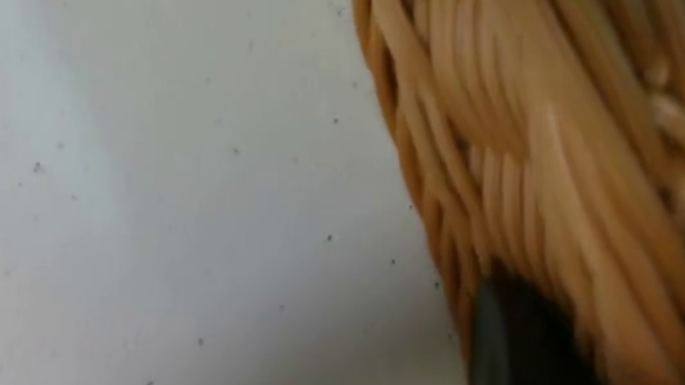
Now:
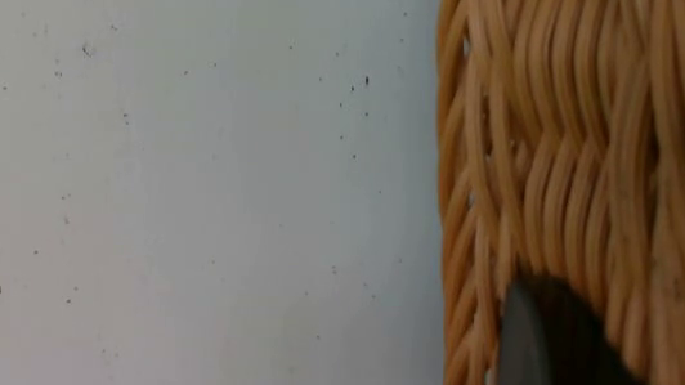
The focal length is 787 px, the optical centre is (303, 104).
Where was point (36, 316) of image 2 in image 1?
out of view
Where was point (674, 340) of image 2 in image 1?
on the gripper
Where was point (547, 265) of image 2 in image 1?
on the gripper
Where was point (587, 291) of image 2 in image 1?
on the gripper
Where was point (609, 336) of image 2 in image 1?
on the gripper
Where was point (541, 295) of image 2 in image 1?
on the gripper
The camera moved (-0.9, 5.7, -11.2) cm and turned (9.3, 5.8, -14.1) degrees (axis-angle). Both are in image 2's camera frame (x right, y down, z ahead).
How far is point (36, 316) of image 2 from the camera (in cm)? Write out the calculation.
Same point in image 1: out of view, so can't triangulate
Depth ≈ 20.7 cm
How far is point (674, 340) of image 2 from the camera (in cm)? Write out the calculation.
Same point in image 1: it moves with the camera, so can't triangulate
Depth ≈ 9.4 cm
